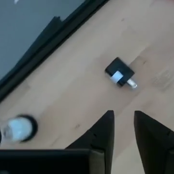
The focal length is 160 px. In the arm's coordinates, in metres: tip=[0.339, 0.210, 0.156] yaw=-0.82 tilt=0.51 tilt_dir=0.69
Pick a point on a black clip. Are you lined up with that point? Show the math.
Black clip: at (119, 72)
Where the gripper would land: (112, 115)
Error right in the picture ≈ 0.009 m
Error up in the picture ≈ 0.064 m
Picture right, in the arm's axes = (cos(yaw), sin(yaw)) = (cos(-0.82), sin(-0.82)) = (0.682, -0.731)
Picture up, in the arm's axes = (-sin(yaw), cos(yaw)) = (0.731, 0.682)
Move = error right * picture right + error up * picture up = 0.009 * (0.682, -0.731) + 0.064 * (0.731, 0.682) = (0.053, 0.037) m
Goal = tip + move = (0.339, 0.210) + (0.053, 0.037) = (0.392, 0.247) m
Distance to move = sqrt(0.053^2 + 0.037^2) = 0.065 m
Lined up (within 0.02 m)? 0.065 >= 0.02, so no
